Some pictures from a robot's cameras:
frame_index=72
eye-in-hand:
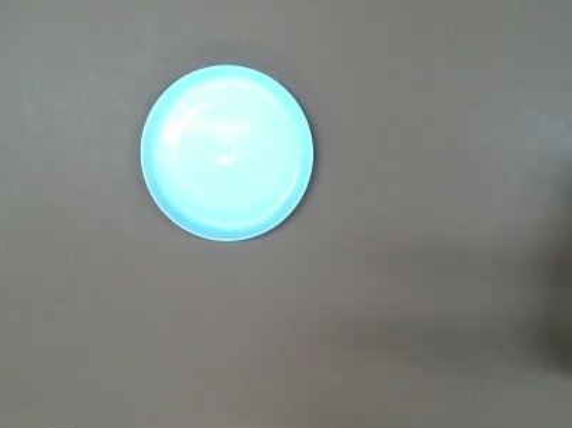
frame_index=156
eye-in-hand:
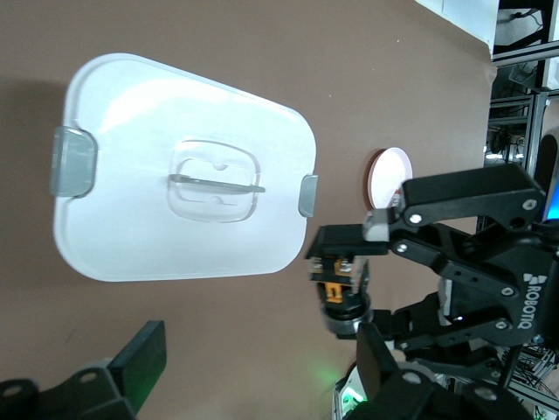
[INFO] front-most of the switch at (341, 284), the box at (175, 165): The switch
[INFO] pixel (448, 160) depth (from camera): 42.9 inches
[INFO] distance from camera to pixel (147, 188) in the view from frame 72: 24.6 inches
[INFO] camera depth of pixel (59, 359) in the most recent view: 18.4 inches
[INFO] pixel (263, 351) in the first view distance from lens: 25.0 inches
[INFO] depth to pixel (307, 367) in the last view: 31.2 inches
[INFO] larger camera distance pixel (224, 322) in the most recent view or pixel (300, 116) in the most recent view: Pixel (224, 322) in the most recent view
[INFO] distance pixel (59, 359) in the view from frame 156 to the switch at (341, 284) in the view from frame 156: 16.9 inches
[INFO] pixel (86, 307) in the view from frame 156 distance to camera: 18.9 inches
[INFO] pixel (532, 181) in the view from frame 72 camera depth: 24.1 inches
